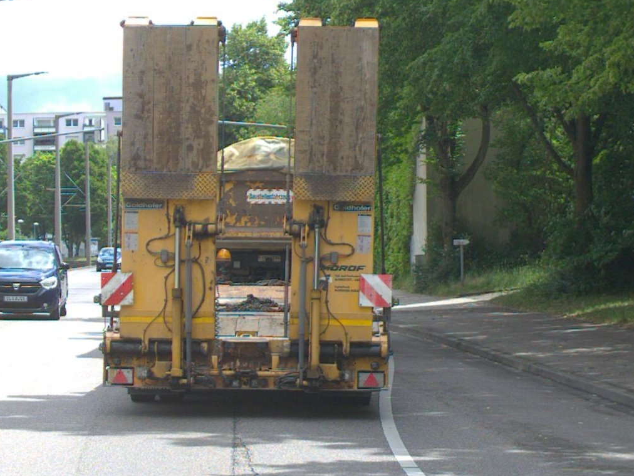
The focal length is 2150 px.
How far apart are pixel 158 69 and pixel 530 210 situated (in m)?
42.2

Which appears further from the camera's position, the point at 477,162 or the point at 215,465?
the point at 477,162

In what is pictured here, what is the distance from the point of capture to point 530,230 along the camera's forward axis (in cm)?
6185

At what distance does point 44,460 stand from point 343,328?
4.20 metres

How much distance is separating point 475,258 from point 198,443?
144 ft

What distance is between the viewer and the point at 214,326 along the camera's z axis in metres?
18.4

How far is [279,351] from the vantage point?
1855cm

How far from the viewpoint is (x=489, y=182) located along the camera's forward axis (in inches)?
2436

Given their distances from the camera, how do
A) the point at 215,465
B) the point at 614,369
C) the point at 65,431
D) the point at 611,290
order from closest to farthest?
the point at 215,465 → the point at 65,431 → the point at 614,369 → the point at 611,290

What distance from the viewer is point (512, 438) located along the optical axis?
57.3ft

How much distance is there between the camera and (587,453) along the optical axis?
16.3 metres

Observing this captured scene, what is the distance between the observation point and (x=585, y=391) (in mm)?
23425

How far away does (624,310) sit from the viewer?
38.5 m

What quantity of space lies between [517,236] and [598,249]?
49.5ft

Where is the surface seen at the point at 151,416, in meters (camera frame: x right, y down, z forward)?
(-1.45, 1.57, 18.88)

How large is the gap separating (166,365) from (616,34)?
7946 mm

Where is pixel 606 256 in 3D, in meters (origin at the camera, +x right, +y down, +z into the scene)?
(6.06, 0.39, 45.41)

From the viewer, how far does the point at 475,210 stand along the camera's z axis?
202 feet

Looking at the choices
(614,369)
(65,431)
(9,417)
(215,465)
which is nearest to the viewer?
(215,465)

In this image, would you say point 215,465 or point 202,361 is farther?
point 202,361

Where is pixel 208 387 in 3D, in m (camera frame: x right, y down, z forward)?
(-0.93, 1.27, 18.43)

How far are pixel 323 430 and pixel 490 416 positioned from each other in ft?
7.56

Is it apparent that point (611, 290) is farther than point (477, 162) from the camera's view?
No
